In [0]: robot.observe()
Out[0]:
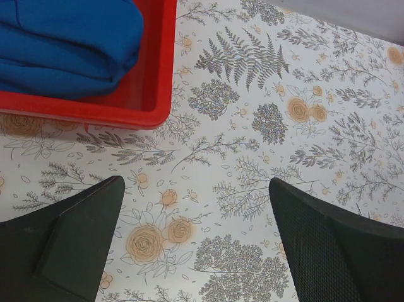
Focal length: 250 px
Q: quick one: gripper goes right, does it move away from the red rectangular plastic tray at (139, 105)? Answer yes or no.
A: Yes.
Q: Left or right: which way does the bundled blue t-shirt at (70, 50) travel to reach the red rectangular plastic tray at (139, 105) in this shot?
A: Right.
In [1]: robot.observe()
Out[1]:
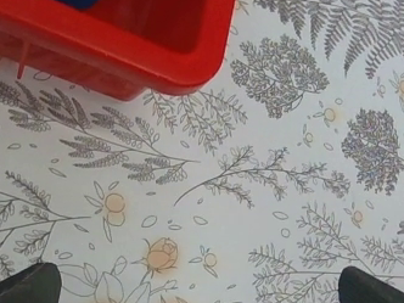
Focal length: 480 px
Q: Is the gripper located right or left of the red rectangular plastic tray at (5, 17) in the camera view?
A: Right.
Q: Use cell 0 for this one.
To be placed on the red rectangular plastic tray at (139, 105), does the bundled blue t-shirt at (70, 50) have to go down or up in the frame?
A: Down.
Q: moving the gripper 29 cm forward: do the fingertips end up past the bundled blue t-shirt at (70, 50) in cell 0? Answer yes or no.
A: Yes.
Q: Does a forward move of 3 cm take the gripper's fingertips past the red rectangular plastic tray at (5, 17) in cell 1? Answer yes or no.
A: No.
